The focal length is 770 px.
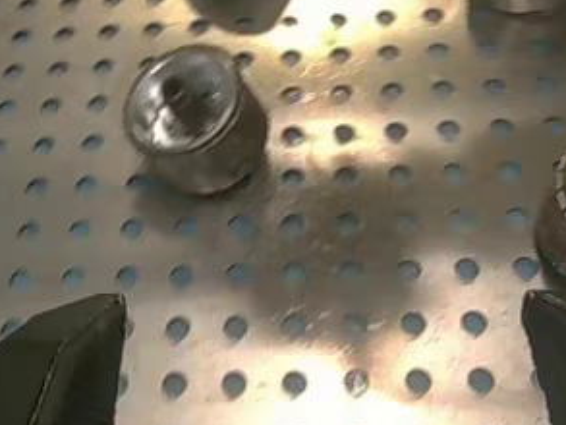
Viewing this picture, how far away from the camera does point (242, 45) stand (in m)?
0.248

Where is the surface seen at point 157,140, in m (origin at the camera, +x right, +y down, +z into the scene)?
(-0.034, -0.020, 0.206)

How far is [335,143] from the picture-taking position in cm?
22.6

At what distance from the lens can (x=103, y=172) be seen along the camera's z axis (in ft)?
0.736

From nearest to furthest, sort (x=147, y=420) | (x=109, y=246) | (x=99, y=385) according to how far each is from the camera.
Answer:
1. (x=99, y=385)
2. (x=147, y=420)
3. (x=109, y=246)

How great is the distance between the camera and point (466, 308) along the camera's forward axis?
0.648 feet

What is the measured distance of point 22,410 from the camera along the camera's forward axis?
70 millimetres

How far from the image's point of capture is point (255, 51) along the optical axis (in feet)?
0.808

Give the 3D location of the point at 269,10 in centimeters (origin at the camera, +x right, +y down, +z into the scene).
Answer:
(-0.5, -6.7, 25.6)

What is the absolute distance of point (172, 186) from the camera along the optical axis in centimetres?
22.1

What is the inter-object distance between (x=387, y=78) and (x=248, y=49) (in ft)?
0.150

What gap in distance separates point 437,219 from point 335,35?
7.4 centimetres

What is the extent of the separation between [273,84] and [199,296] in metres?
0.075

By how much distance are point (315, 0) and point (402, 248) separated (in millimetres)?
96

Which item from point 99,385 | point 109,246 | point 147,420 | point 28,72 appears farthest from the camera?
point 28,72

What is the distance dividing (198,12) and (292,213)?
0.085m

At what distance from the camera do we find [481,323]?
19.5cm

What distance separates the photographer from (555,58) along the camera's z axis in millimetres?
238

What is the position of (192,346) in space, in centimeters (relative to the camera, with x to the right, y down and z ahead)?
(-2.4, 3.5, 19.5)

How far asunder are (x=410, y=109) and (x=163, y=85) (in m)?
0.074

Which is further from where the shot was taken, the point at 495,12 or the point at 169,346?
the point at 495,12

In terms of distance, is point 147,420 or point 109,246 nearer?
point 147,420
